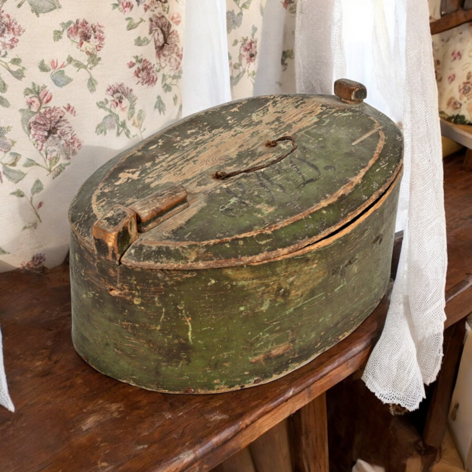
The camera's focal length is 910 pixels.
How much distance separates the camera from the rusty metal handle at <262, 166> in inches? Round it.
Answer: The distance between the lens and the rusty metal handle at <262, 166> is 35 inches.
For this image, determine the depth of the bentwood box at <237, 242>. Measure in inches. Round it.
Answer: The distance from the camera to the bentwood box at <237, 242> is 31 inches.
Can you tell how far the oval lid at <251, 198> is from the camera in inches? Round it.
Answer: As far as I can tell, the oval lid at <251, 198> is 33 inches from the camera.
i need the depth for the surface at <341, 267>
Measure in inches. Round it.
Answer: The surface at <341, 267> sits 34 inches from the camera.
Range to the surface at <278, 10> in inches? Round it.
Answer: The surface at <278, 10> appears at a camera distance of 44 inches.
